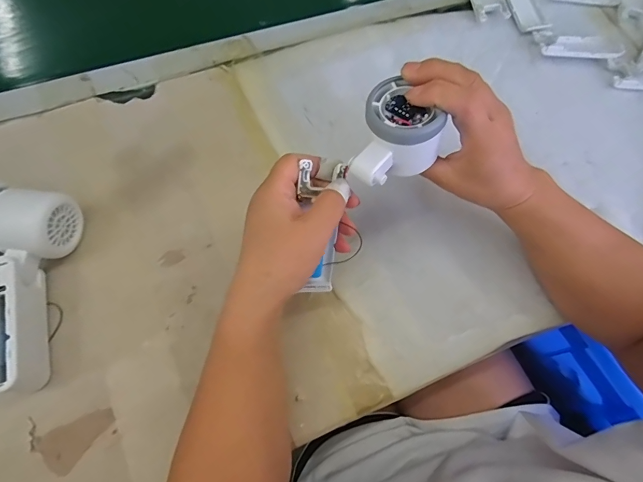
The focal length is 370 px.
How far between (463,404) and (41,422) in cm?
41.0

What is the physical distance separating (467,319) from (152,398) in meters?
0.277

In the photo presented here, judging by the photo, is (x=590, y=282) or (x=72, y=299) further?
(x=72, y=299)

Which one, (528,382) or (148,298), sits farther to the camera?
(528,382)

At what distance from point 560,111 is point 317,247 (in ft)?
1.201

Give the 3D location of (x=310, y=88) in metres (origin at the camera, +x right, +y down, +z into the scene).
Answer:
(-0.011, -0.174, 0.427)

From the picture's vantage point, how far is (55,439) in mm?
301

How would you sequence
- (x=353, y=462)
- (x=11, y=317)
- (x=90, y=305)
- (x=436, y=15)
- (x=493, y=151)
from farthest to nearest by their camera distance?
(x=436, y=15) → (x=353, y=462) → (x=90, y=305) → (x=11, y=317) → (x=493, y=151)

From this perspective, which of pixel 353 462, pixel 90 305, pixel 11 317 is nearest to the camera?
pixel 11 317

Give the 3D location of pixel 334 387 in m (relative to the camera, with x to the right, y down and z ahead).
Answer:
(0.012, 0.125, 0.319)

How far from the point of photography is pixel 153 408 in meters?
0.308

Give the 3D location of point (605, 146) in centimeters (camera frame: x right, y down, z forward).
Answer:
(31.6, -10.5, 39.9)

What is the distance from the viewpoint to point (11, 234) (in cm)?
31.1

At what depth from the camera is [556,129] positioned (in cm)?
41.8

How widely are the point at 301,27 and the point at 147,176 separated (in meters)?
0.268

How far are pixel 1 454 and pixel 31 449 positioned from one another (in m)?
0.021

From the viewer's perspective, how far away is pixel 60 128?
0.400 meters

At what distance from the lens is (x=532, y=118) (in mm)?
432

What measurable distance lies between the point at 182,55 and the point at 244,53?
2.82 inches

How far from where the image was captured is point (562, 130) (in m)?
0.416

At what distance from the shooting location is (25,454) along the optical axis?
0.295 meters

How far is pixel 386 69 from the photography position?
431 millimetres

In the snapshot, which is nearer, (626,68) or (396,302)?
(396,302)
